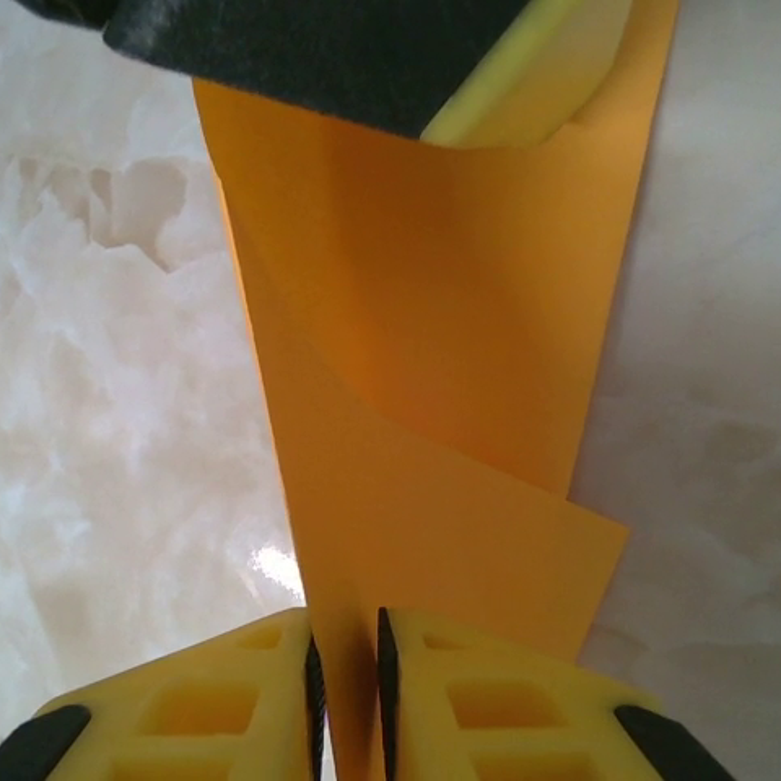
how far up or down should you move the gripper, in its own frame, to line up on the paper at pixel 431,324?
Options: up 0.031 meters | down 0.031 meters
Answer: up 0.031 meters
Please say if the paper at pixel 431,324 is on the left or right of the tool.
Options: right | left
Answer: right
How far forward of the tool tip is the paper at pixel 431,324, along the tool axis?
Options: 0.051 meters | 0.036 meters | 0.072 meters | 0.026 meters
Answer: 0.051 meters
